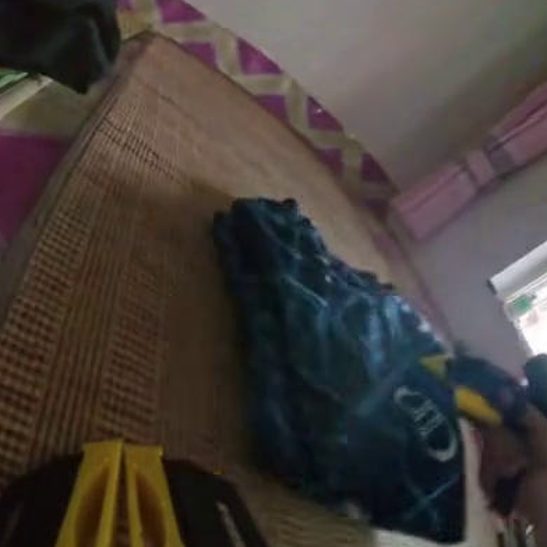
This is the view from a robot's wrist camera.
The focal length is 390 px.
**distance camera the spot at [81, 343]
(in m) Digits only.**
0.226

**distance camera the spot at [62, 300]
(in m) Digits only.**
0.237

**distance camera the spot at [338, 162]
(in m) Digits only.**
2.575

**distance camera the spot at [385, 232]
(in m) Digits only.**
2.356

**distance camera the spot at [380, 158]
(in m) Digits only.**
2.625

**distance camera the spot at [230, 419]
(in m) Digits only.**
0.293

